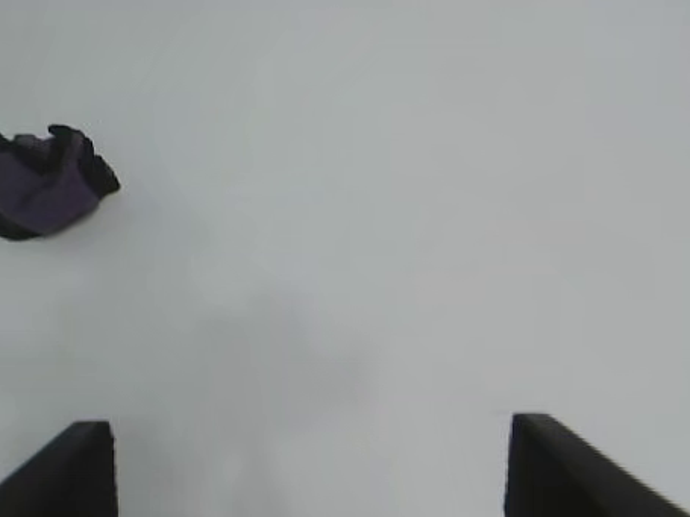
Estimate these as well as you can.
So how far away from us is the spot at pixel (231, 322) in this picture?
It's 41.6 centimeters away.

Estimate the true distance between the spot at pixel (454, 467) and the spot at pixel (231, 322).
approx 13.9 centimeters

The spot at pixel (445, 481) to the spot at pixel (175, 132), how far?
Approximately 29.2 centimeters.

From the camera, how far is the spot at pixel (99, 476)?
10.8 centimeters from the camera.

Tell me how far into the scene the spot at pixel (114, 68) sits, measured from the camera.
Approximately 56.3 centimeters.

